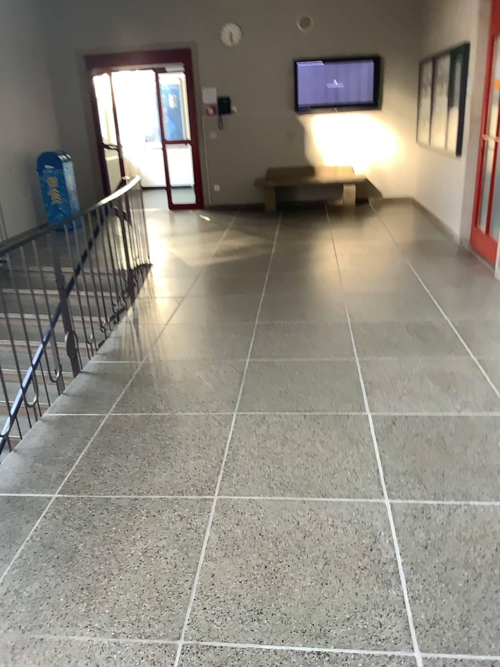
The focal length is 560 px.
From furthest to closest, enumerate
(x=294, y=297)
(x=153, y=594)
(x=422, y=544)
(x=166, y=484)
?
(x=294, y=297) → (x=166, y=484) → (x=422, y=544) → (x=153, y=594)

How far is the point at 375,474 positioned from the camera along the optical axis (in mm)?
2379

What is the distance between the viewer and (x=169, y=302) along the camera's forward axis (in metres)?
4.66

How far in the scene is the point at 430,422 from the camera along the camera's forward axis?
2.72m

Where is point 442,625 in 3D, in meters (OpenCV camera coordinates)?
(0.57, 0.88, 1.67)

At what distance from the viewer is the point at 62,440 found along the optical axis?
2764 mm

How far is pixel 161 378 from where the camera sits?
337cm

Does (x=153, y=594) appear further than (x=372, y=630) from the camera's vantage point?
Yes

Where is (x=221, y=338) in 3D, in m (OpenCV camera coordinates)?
(-0.21, 0.05, 3.88)

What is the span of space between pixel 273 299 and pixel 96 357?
159 cm

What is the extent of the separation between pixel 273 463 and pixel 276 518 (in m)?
0.37

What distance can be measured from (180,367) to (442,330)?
1.79m

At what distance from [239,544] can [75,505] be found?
73 centimetres

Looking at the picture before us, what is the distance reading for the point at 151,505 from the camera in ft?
7.45

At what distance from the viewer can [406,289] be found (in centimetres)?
467

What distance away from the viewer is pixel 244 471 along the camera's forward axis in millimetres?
2447

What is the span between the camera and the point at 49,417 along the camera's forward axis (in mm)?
2971

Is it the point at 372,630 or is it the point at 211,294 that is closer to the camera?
the point at 372,630

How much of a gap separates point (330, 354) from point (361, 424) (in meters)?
0.86

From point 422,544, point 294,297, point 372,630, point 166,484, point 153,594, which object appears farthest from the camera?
point 294,297

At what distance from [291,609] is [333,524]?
43cm

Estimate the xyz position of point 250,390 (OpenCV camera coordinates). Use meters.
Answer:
(-0.01, 0.33, 3.15)

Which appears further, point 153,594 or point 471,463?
point 471,463
